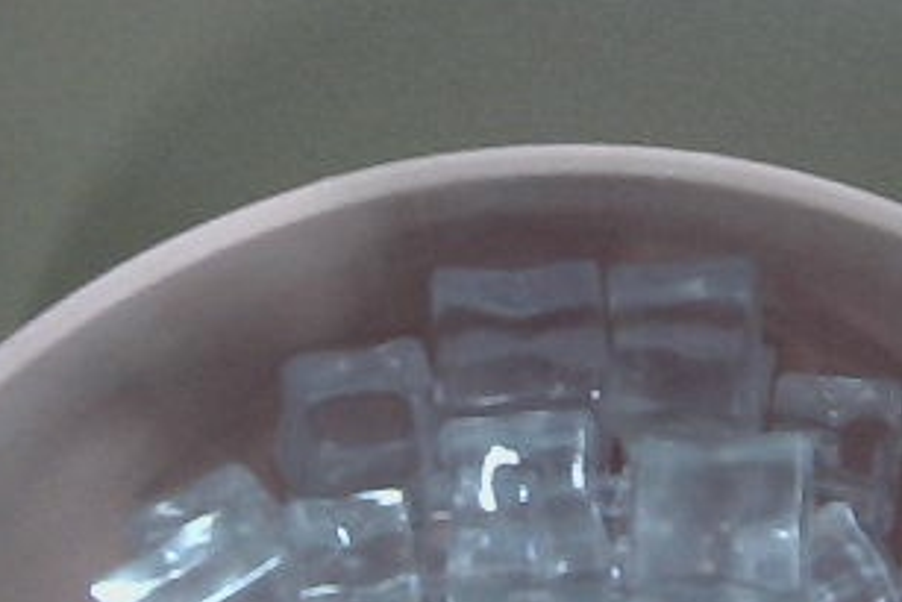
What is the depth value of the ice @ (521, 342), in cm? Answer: Somewhere near 19.3 cm.
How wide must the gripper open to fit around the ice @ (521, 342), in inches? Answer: Maybe 1.0 in.
